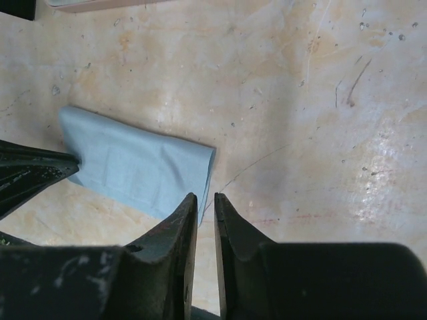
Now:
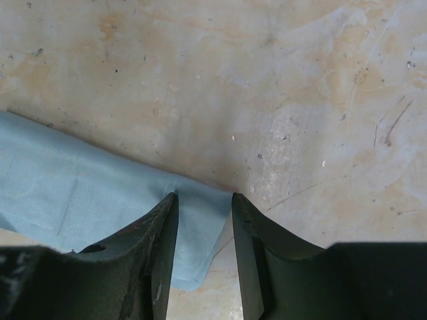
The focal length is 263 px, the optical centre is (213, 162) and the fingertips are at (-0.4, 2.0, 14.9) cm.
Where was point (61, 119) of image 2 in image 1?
[102, 107]
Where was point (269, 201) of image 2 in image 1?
[244, 162]
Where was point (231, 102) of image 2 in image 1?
[206, 82]
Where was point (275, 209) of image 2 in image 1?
[249, 169]
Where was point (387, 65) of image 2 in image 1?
[339, 30]
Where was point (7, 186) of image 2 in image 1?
[76, 155]
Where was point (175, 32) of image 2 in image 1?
[164, 36]
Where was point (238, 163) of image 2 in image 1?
[216, 131]
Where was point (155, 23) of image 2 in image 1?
[151, 32]
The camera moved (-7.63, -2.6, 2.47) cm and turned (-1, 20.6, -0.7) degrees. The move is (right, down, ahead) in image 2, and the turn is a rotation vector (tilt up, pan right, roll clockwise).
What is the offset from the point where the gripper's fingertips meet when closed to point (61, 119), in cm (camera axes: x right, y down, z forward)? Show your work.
In image 1: (102, 107)
Lens distortion: small
Corrected for the turn = (102, 107) rotated by (1, -20.6, 0.7) degrees = (-36, 84)
Shift in x = -36 - 61 = -97 px
Pixels from centre = -36 - 213 = -249 px
Depth = (focal length · move right - pixels from centre · move ahead) / shift = (263 · (-7.63) - (-249) · 2.47) / (-97) = (-2006.69 - (-615.03)) / (-97) = -1391.66 / (-97) = 14.3 cm
Right of the camera ≈ -8.4 cm
Down from the camera ≈ -2.4 cm
From the fingertips = (right, down, depth) - fingertips = (-8.4, -2.4, 14.3) - (-0.4, 2.0, 14.9) = (-8.0, -4.4, -0.6) cm
Would the fingertips close on that exact spot? no
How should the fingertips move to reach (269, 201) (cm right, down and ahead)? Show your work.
In image 1: (244, 162)
Lens distortion: small
Corrected for the turn = (244, 162) rotated by (1, -20.6, 0.7) degrees = (148, 157)
Shift in x = 148 - 269 = -121 px
Pixels from centre = 148 - 213 = -65 px
Depth = (focal length · move right - pixels from centre · move ahead) / shift = (263 · (-7.63) - (-65) · 2.47) / (-121) = (-2006.69 - (-160.55)) / (-121) = -1846.14 / (-121) = 15.3 cm
Right of the camera = (x - centre x) · depth / focal length = (269 - 213) · 15.3 / 263 = 3.3 cm
Down from the camera = (y - centre y) · depth / focal length = (201 - 162) · 15.3 / 263 = 2.3 cm
From the fingertips = (right, down, depth) - fingertips = (3.3, 2.3, 15.3) - (-0.4, 2.0, 14.9) = (3.7, 0.3, 0.4) cm
Would the fingertips close on that exact spot? maybe
